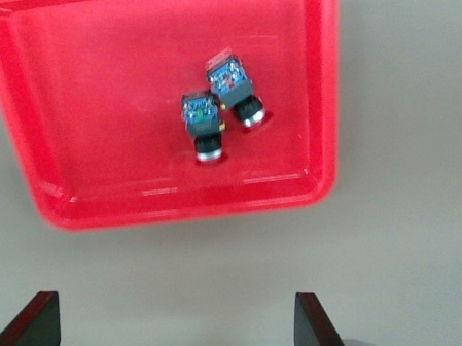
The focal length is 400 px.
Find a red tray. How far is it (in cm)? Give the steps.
Pixel: (92, 56)
Opposite edges: (3, 114), (335, 69)
Span in the image = √((335 − 3)² + (114 − 69)²) = 335 px
True span ≈ 33.1 cm
Depth = focal length × true span ÷ span in the image = 400 × 33.1 ÷ 335 = 39.5 cm
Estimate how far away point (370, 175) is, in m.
0.46
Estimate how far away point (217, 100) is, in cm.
41.8
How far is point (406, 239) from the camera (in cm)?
50.1
